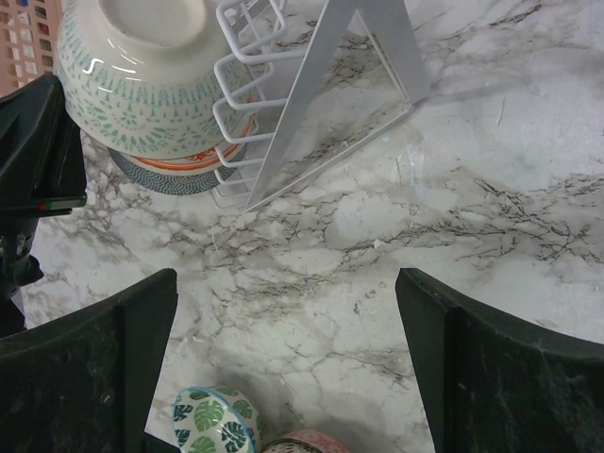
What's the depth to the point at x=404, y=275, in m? 0.141 metres
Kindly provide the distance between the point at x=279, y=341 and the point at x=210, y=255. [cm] 12.5 centimetres
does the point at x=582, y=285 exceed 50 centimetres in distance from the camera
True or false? false
